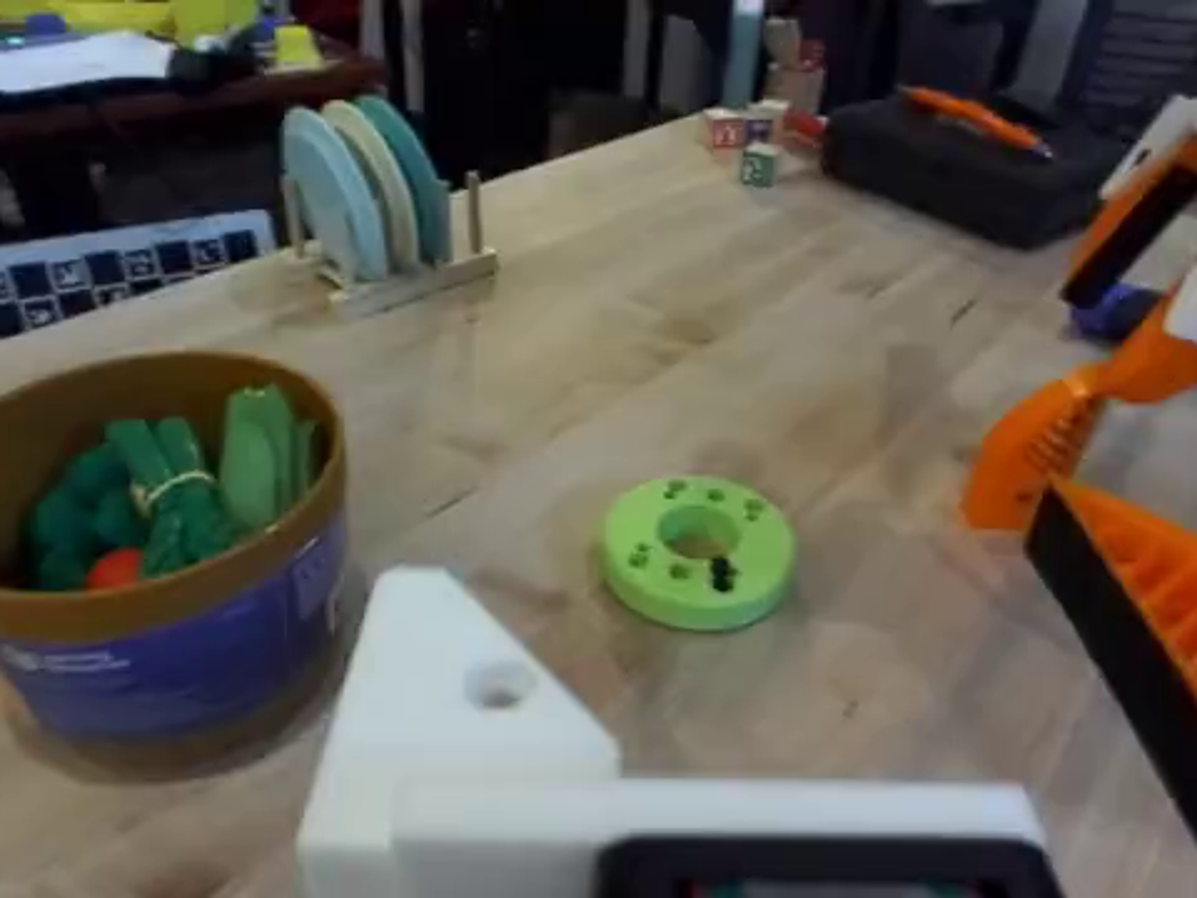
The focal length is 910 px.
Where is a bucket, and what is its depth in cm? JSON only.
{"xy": [160, 669], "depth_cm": 27.9}
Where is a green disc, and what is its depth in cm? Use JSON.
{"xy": [699, 537], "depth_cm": 42.9}
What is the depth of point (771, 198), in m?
0.82
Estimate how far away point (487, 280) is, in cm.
65.1
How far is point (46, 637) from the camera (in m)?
0.26
